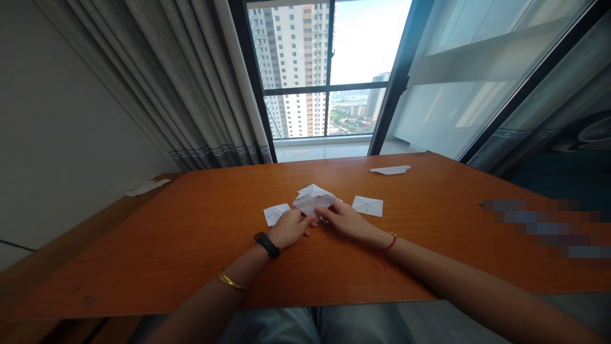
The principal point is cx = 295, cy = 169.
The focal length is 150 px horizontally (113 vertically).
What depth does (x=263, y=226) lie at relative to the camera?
0.379 meters

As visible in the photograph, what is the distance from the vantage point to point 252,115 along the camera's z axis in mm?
848

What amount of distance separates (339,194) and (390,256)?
23.6 cm

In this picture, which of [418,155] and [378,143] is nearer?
[418,155]

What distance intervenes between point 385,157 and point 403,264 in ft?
1.922

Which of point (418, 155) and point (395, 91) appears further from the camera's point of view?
point (395, 91)

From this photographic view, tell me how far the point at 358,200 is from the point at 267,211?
0.262 m

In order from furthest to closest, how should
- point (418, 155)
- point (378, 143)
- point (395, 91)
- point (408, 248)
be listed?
point (378, 143)
point (395, 91)
point (418, 155)
point (408, 248)

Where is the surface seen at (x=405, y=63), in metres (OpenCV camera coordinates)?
(0.637, -0.816, 0.851)

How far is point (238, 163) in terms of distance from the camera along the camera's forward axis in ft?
3.993

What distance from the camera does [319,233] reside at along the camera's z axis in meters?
0.345

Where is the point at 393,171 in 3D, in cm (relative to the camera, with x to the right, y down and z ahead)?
(37.0, 0.5, 55.9)

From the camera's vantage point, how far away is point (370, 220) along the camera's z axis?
37.0cm

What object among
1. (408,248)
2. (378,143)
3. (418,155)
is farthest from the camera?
(378,143)

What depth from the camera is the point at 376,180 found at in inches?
20.49

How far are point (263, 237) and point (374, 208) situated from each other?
0.296 m

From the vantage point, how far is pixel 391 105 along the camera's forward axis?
1050mm

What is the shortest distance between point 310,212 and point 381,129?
1216 millimetres

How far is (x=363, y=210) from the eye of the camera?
38.9 cm

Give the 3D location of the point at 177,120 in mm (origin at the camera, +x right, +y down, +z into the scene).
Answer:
(-701, -386, 872)

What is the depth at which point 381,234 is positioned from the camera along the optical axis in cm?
25.9

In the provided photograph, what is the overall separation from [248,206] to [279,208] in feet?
0.351
